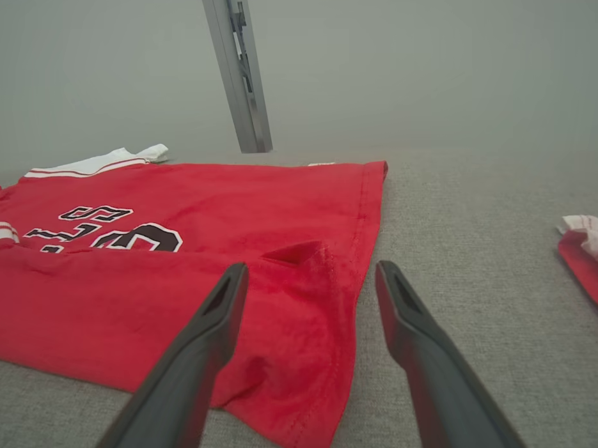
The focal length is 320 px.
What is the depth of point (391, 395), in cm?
14.4
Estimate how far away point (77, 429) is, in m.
0.14
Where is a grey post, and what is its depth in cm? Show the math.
Location: (238, 71)
Opposite edges: (220, 72), (258, 65)
Apparent size = sqrt((258 - 220)**2 + (72 - 65)**2) = 39 px
Actual size ~ 7.6 cm
Depth = focal length * actual size / apparent size = 320 * 7.6 / 39 = 62.4 cm
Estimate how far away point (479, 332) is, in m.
0.16
